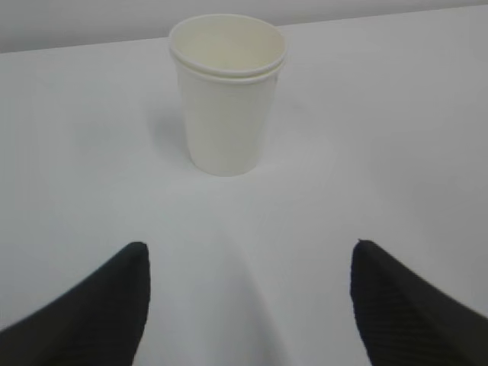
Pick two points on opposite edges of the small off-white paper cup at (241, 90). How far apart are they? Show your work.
Actual size ≈ 5.7 cm
Opposite edges: (182, 102), (276, 84)
Size in pixels = sqrt((276 - 182)^2 + (102 - 84)^2) = 96 px
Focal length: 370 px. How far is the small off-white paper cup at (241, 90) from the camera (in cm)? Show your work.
Distance = focal length * actual size / size in pixels = 370 * 5.7 / 96 = 22.0 cm
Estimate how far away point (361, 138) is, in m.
0.298
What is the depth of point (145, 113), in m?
0.304
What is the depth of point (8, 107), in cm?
29.6
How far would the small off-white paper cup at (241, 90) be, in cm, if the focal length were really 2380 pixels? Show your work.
Distance = focal length * actual size / size in pixels = 2380 * 5.7 / 96 = 141.3 cm
